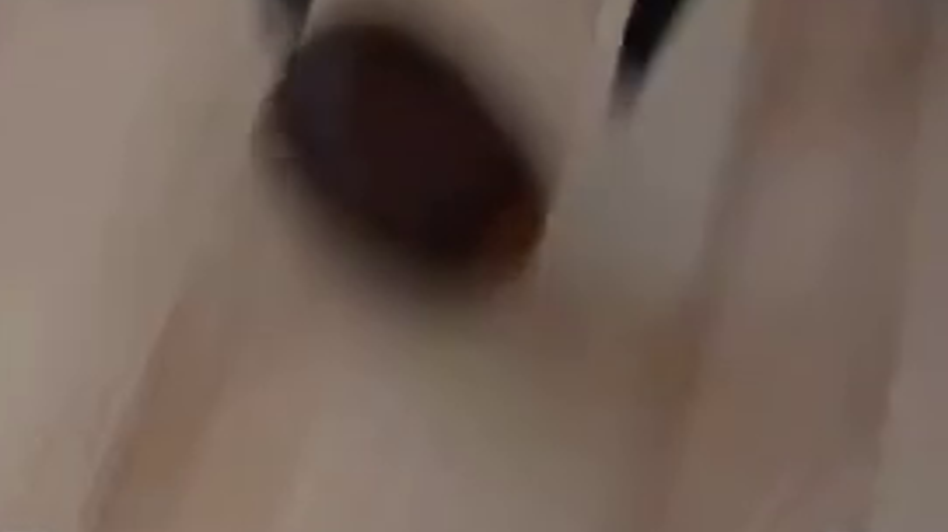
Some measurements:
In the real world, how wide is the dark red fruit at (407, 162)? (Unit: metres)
0.048

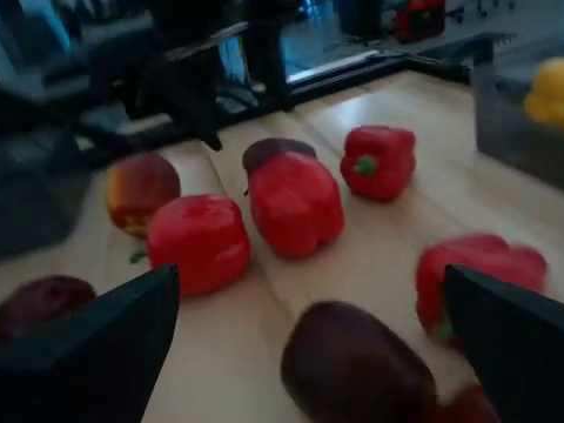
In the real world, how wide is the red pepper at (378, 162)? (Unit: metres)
0.068

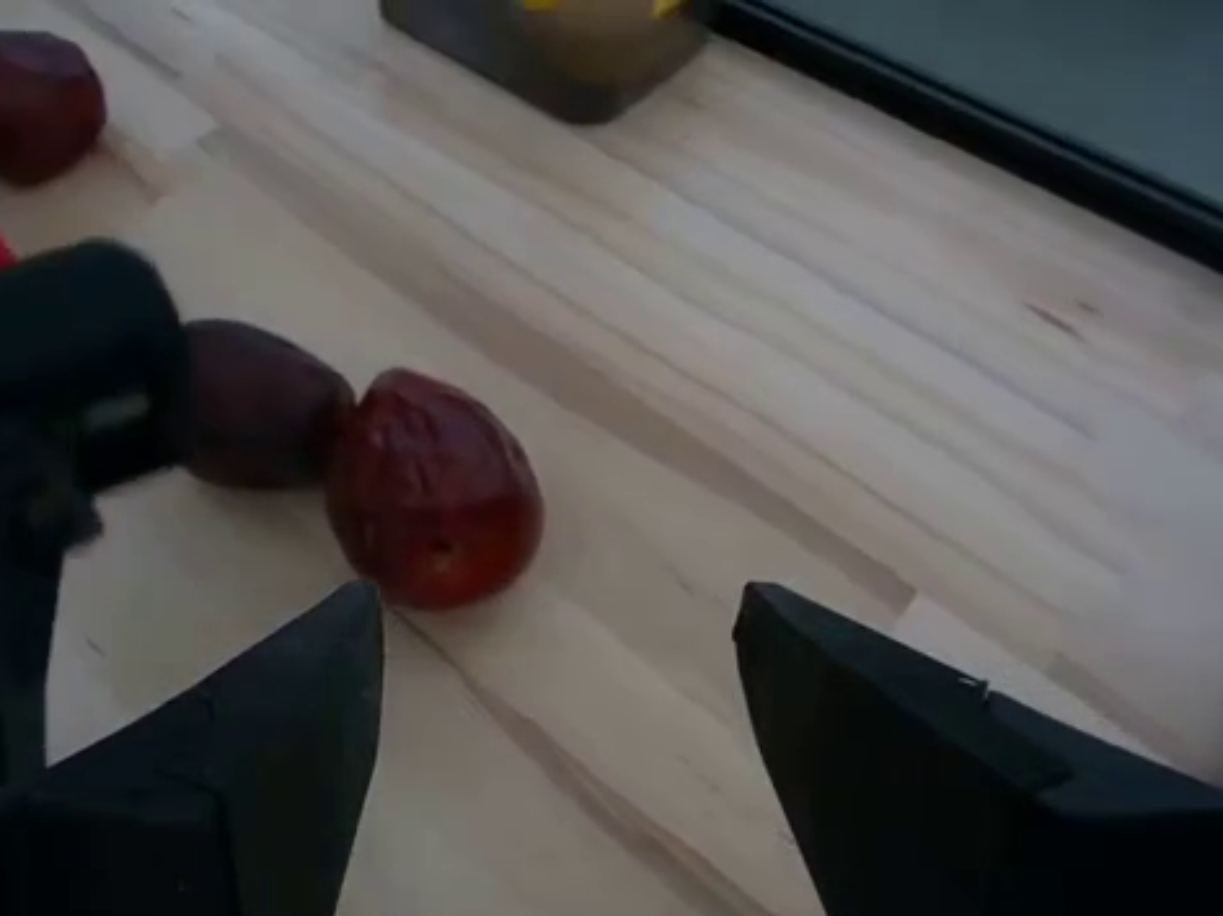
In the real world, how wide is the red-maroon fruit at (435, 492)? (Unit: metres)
0.077

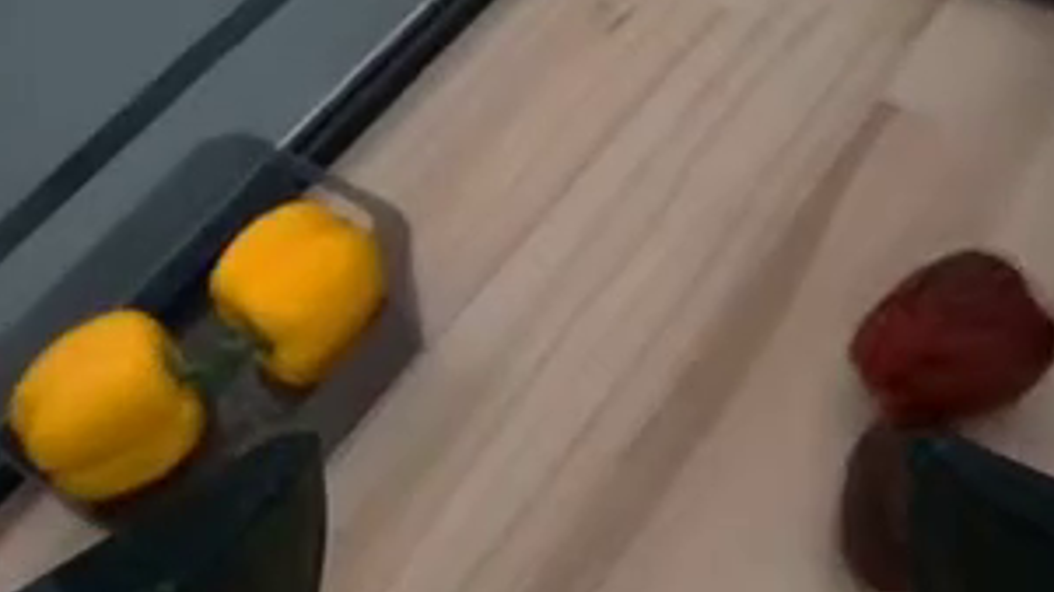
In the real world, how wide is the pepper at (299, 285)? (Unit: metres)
0.076

